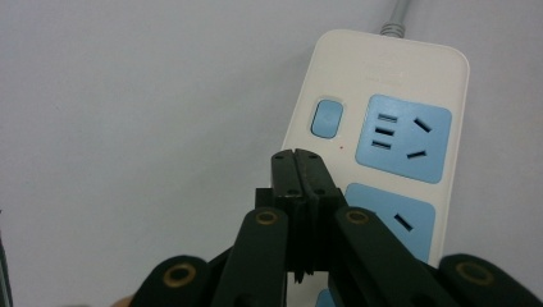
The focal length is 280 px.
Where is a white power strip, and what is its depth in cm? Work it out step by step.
Location: (378, 115)
Edges: (288, 130), (456, 158)
Apparent size = sqrt((456 - 288)^2 + (158 - 130)^2) = 170 px
Physical size ≈ 7.1 cm
Depth = focal length * physical size / apparent size = 280 * 7.1 / 170 = 11.7 cm
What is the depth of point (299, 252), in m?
0.08
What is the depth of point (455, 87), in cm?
12.2
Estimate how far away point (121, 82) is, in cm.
18.7
